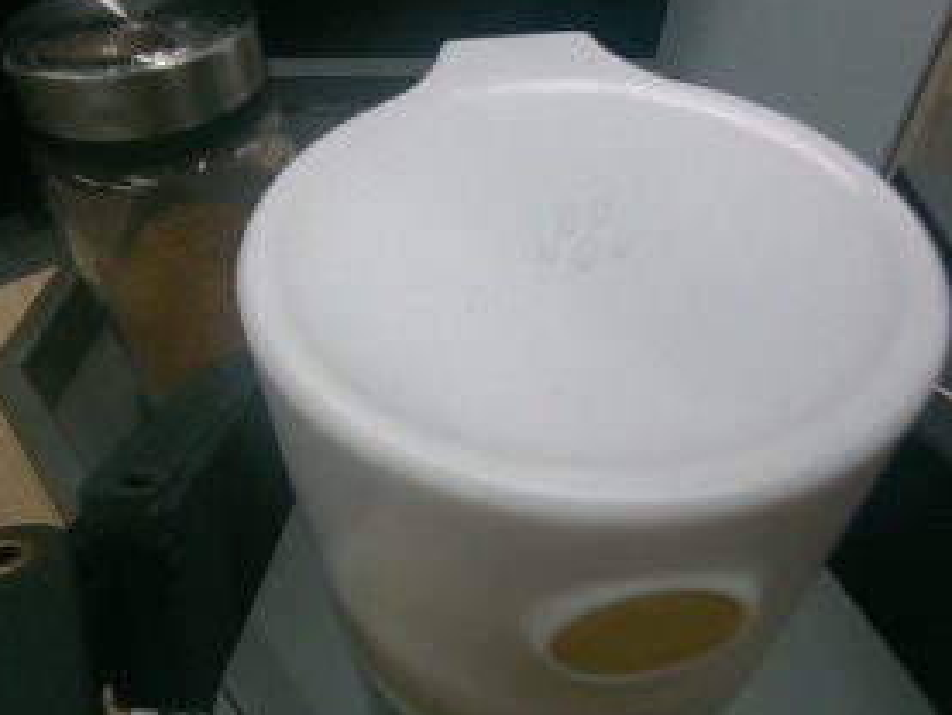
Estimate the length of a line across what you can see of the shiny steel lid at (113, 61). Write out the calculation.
Physical size ≈ 5.1 cm
Endpoints: (11, 79), (255, 38)
Size in pixels = √((255 − 11)² + (79 − 38)²) = 247 px
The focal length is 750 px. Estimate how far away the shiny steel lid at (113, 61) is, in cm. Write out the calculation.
Depth = focal length × physical size / size in pixels = 750 × 5.1 / 247 = 15.5 cm
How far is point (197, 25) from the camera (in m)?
0.165
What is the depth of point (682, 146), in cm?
8.9
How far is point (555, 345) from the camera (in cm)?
7.1
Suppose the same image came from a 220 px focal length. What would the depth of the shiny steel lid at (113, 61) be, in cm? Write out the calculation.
Depth = focal length × physical size / size in pixels = 220 × 5.1 / 247 = 4.5 cm
